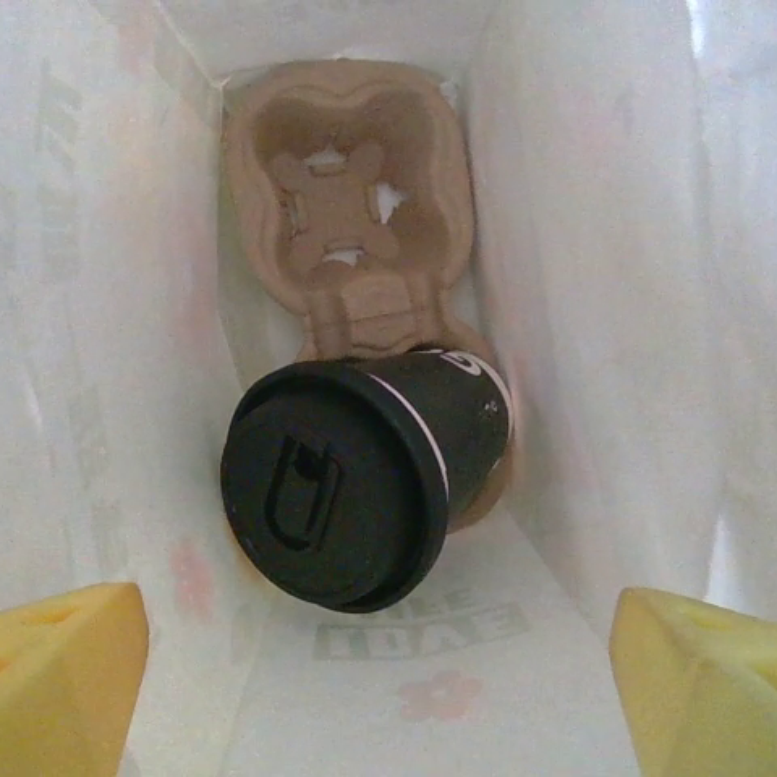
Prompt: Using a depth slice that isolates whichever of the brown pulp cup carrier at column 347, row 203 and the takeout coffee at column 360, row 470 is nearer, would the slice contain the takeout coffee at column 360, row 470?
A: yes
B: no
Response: A

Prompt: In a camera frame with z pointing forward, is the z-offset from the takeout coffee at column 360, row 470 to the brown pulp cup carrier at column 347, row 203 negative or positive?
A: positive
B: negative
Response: A

